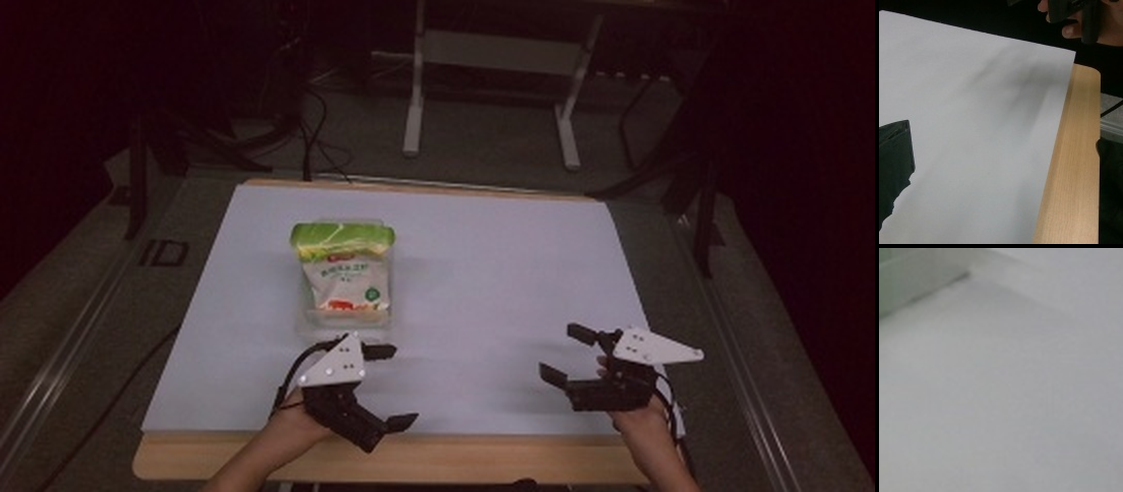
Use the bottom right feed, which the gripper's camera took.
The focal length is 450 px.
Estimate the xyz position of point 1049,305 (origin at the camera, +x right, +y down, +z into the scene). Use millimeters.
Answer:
(39, -56, 410)

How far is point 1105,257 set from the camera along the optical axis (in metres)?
0.492

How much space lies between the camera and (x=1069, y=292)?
1.409 feet

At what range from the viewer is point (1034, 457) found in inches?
10.68

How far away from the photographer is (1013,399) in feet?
1.019

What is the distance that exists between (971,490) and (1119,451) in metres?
0.092

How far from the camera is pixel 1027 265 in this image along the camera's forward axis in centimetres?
47.1

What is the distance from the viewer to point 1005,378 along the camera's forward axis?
327mm

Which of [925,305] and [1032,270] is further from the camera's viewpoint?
[1032,270]

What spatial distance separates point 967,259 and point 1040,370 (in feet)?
0.502

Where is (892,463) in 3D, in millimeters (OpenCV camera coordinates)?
(-64, 55, 259)

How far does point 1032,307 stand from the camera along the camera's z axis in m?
0.407

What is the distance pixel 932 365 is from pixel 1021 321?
0.094 metres

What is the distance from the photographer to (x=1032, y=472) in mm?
263

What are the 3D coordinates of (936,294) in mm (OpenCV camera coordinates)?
(-61, -69, 418)

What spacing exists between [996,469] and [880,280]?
181 millimetres

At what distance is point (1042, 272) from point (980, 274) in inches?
2.41

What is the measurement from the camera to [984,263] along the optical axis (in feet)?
1.554

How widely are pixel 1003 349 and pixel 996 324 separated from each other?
1.42 inches
